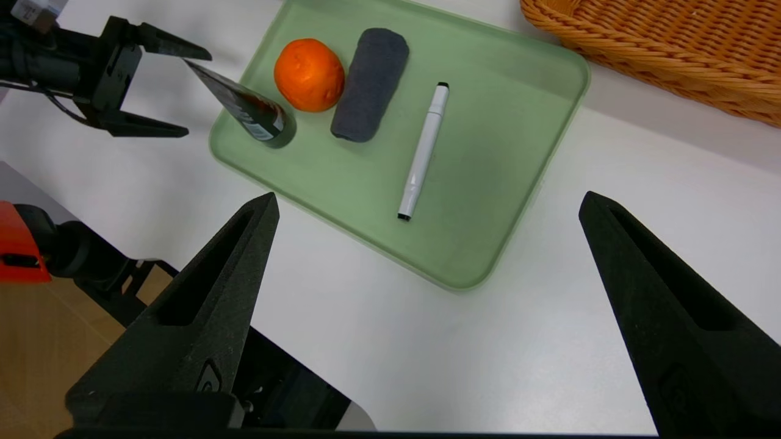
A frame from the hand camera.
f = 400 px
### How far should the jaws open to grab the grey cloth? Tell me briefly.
Approximately 5 cm.

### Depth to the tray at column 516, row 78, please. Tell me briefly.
41 cm.

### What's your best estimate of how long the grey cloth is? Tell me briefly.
Probably 12 cm.

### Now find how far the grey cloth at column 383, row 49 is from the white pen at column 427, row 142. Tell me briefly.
Around 11 cm, point to point.

